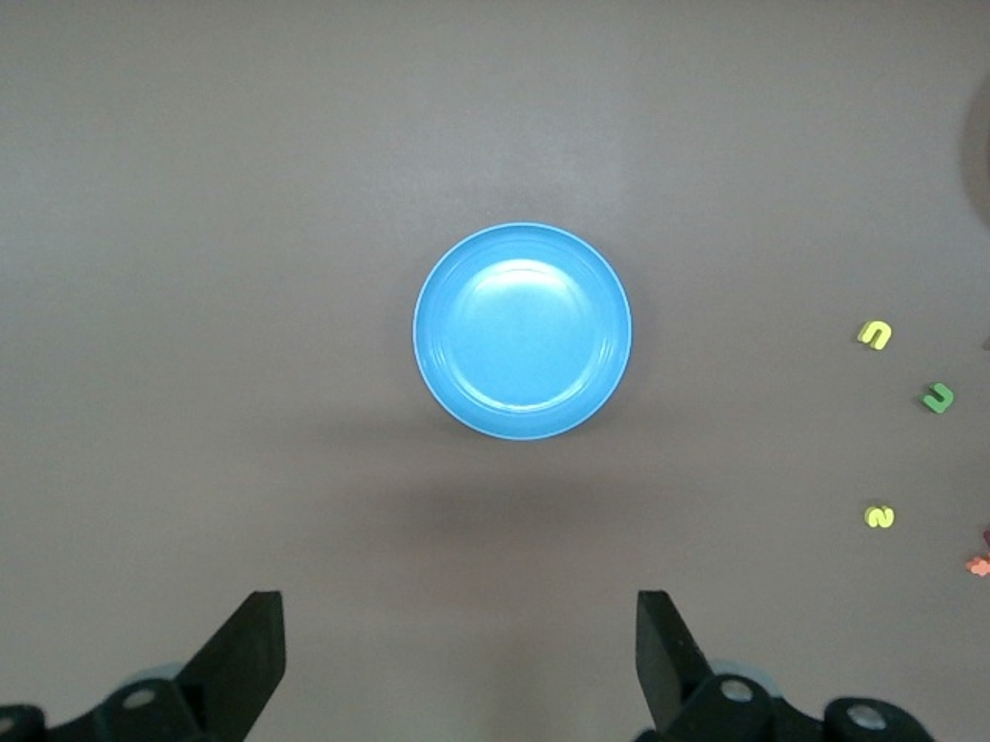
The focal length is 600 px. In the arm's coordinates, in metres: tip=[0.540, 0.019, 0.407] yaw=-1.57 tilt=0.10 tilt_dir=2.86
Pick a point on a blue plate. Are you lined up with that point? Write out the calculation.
Blue plate: pixel (523, 320)
Spot straight below the gripper: (500, 365)
Offset right in the image: about 0.023 m
Offset up in the image: about 0.041 m
Image right, in the arm's axes = (cos(yaw), sin(yaw)) = (cos(-1.57), sin(-1.57)) = (0.001, -1.000)
Image up, in the arm's axes = (-sin(yaw), cos(yaw)) = (1.000, 0.001)
Move = offset right * image right + offset up * image up = 0.023 * (0.001, -1.000) + 0.041 * (1.000, 0.001) = (0.041, -0.023) m
Goal = tip + move = (0.540, 0.019) + (0.041, -0.023) = (0.581, -0.004) m
Distance to move = sqrt(0.041^2 + (-0.023)^2) = 0.047 m
Lined up (within 0.02 m)? 0.047 >= 0.02, so no
